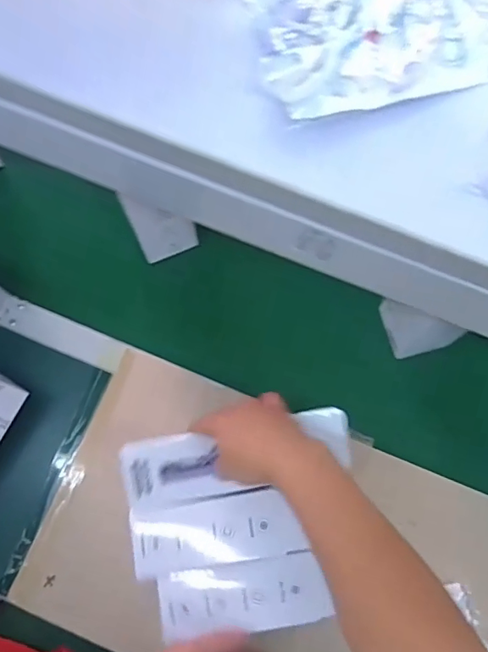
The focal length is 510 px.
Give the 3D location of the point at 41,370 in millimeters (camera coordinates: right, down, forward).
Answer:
(-271, 62, 686)

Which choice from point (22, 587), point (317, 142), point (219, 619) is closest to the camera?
point (317, 142)

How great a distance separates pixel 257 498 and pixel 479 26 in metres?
0.45

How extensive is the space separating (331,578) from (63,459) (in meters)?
0.40

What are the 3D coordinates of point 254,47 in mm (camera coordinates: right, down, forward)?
(4, -102, 209)

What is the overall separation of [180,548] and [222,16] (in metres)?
0.47

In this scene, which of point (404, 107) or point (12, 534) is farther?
point (12, 534)

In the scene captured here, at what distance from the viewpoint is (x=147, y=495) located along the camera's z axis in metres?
0.54

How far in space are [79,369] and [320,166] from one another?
0.55 m

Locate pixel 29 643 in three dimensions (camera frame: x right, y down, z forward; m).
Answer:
(-0.554, 0.815, 1.220)

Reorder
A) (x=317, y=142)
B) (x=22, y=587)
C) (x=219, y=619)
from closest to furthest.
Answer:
(x=317, y=142) < (x=219, y=619) < (x=22, y=587)

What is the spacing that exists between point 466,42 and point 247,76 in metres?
0.08

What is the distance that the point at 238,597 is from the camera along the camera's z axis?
1.652 ft

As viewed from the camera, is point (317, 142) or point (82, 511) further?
point (82, 511)

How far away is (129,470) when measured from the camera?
0.54 meters

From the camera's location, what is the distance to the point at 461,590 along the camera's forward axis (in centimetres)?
55.2

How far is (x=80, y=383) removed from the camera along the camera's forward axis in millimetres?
662

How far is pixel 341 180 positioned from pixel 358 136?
0.053ft

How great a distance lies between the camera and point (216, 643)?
17.59 inches

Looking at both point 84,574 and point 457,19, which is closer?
point 457,19

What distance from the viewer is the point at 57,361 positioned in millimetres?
693

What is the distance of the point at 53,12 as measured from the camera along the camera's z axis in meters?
0.24

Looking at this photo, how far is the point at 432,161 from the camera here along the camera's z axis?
0.650 ft
